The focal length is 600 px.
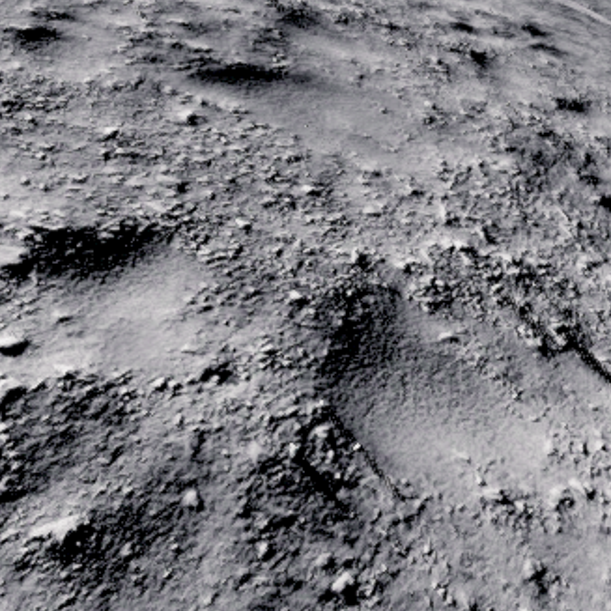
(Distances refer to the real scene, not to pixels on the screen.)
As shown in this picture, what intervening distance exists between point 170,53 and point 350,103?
133cm

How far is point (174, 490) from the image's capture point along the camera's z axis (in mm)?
1689

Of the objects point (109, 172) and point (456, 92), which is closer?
point (109, 172)

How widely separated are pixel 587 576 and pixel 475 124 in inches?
154

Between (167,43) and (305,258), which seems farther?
(167,43)

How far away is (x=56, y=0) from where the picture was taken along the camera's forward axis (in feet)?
13.3

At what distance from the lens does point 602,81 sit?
8.12 m

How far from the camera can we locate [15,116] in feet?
9.32

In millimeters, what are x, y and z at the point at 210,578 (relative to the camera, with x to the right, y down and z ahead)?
(-261, 738, 1541)

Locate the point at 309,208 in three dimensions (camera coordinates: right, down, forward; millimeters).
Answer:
(-2, -496, 3206)

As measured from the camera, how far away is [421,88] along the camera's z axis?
5.37 meters

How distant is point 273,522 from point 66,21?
3.59 m

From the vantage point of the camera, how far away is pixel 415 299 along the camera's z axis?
2.91 m

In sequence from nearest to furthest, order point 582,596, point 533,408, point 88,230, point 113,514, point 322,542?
point 113,514 < point 322,542 < point 582,596 < point 88,230 < point 533,408

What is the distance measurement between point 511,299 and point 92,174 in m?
2.16

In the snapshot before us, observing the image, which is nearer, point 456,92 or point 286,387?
point 286,387

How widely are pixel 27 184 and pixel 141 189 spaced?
20.2 inches

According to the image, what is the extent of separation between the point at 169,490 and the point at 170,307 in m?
0.79

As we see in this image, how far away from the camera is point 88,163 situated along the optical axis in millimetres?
2776

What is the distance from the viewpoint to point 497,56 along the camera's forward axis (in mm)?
7139

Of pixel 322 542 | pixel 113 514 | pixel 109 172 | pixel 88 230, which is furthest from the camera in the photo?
pixel 109 172

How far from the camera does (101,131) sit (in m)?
3.03

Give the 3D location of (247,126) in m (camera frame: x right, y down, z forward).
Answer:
(-0.37, -1.07, 3.67)
